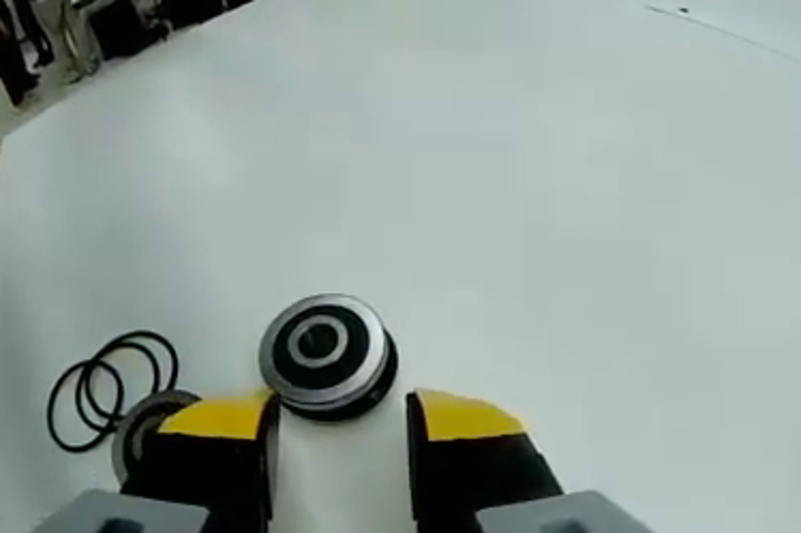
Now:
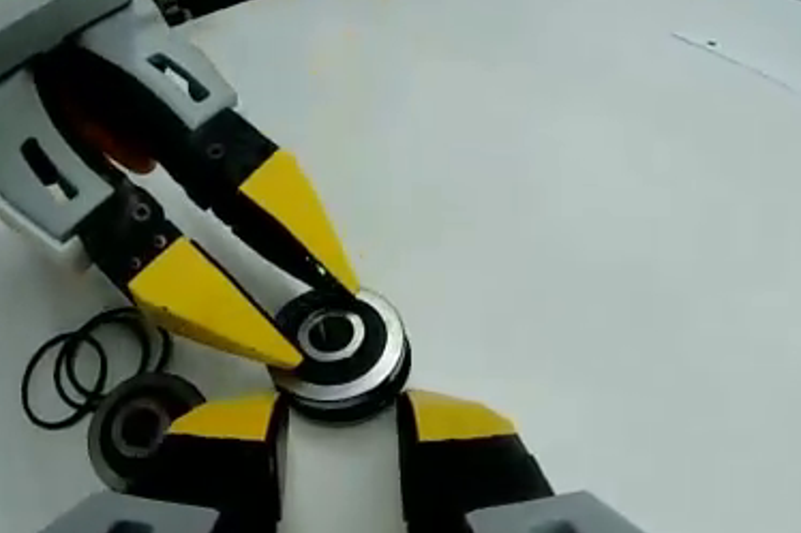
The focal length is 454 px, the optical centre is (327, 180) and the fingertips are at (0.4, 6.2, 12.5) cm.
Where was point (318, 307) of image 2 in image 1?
[305, 316]
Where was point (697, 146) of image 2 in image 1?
[674, 119]
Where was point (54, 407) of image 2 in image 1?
[78, 432]
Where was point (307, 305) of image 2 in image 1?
[295, 315]
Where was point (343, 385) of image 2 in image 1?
[332, 388]
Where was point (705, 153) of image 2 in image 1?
[683, 124]
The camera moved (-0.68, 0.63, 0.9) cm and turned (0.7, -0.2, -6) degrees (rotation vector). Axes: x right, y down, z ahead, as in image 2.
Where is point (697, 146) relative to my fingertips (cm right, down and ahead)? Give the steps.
Same point in image 1: (674, 119)
Lens distortion: too large to triangulate
Depth by eye ≈ 18.7 cm
Right of the camera ≈ 20.3 cm
Down from the camera ≈ -1.9 cm
Offset = (right, down, depth) − fingertips = (20.3, -1.9, 18.7) − (0.4, 6.2, 12.5) = (19.9, -8.1, 6.2) cm
Would the fingertips close on that exact spot? no
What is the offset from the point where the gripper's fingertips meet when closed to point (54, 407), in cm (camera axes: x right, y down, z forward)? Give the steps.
Same point in image 1: (78, 432)
Lens distortion: too large to triangulate
Depth by eye ≈ 13.1 cm
Right of the camera ≈ -10.2 cm
Down from the camera ≈ 8.5 cm
Offset = (right, down, depth) − fingertips = (-10.2, 8.5, 13.1) − (0.4, 6.2, 12.5) = (-10.6, 2.3, 0.6) cm
Would the fingertips close on that exact spot? no
